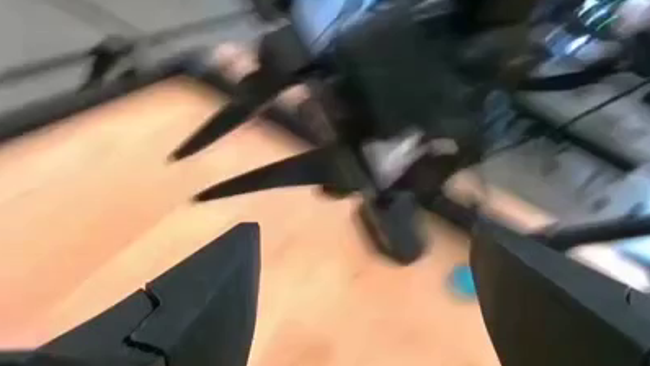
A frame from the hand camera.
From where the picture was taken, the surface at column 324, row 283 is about 19.5 in away.
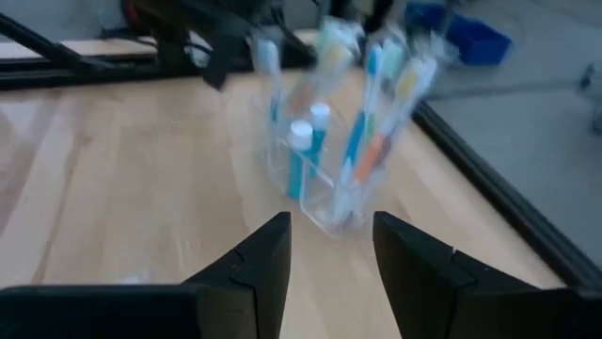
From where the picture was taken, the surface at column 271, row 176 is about 15.2 in away.
